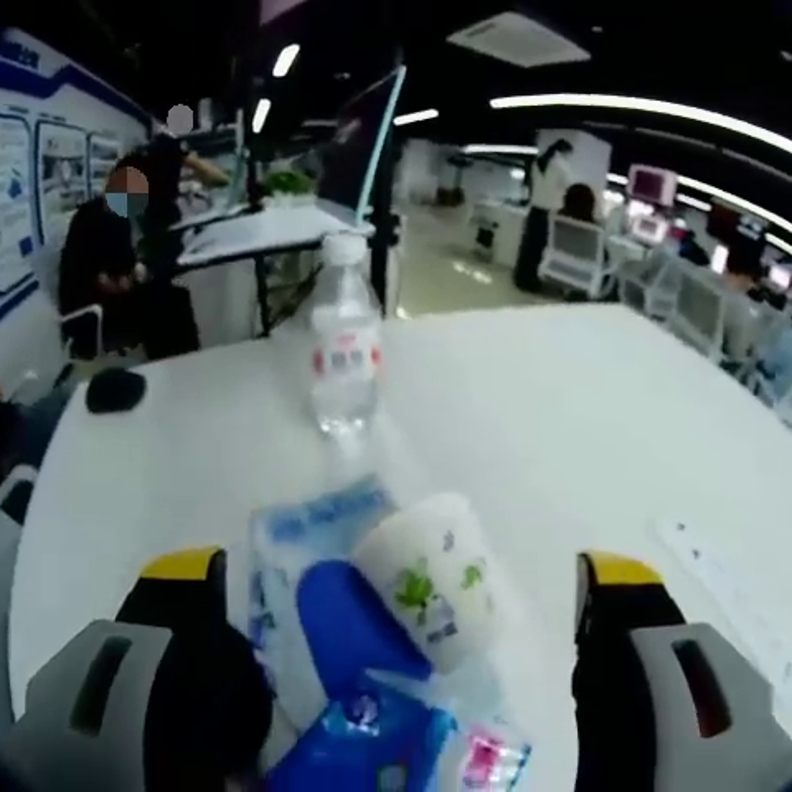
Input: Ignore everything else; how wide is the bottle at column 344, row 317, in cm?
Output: 5.1 cm or so.
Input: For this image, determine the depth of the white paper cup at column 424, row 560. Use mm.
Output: About 155 mm from the camera.
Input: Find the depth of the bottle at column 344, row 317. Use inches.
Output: Close to 9.9 in.
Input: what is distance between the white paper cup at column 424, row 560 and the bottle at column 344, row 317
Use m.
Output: The distance is about 0.177 m.
